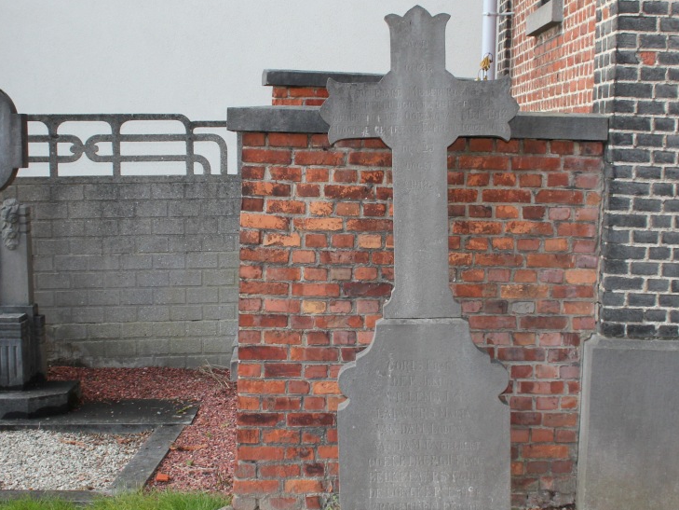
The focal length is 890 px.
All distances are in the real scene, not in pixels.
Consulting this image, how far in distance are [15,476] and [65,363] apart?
2.99 metres

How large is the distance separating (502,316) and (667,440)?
101 cm

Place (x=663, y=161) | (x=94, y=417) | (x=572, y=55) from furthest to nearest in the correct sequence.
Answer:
(x=94, y=417) > (x=572, y=55) > (x=663, y=161)

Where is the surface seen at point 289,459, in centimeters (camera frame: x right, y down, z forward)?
(-25, 101, 438)

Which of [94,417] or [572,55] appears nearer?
[572,55]

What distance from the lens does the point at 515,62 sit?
24.5 ft

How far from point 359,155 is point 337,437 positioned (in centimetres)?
136

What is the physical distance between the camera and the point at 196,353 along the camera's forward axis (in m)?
8.35

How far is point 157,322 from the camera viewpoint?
326 inches

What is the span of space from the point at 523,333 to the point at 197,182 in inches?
173

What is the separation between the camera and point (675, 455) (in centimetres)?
429

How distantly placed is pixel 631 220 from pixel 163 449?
11.0 ft

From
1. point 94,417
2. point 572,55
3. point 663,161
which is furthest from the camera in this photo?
point 94,417

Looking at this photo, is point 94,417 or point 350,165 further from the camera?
point 94,417

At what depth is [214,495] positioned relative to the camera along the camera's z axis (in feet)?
15.1

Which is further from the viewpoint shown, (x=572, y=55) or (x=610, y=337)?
(x=572, y=55)

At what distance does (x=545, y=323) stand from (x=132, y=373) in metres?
4.81

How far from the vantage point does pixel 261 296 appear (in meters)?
4.31

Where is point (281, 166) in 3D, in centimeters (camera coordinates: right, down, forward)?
(-28, -42, 426)

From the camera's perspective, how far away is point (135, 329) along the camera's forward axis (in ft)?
27.1

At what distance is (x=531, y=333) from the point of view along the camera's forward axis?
441 cm

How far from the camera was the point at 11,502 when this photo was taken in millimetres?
4688

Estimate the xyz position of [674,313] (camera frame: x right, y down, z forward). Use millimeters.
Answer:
(1644, 287, 4283)
